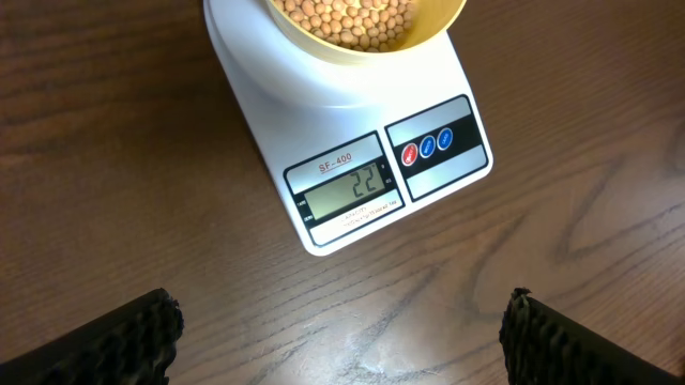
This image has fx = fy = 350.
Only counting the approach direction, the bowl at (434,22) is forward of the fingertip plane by five inches.
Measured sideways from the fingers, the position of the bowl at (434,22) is two inches to the right.
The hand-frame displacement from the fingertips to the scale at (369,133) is one inch to the right, zero inches up and six inches forward.
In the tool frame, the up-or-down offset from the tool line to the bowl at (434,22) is three inches up.
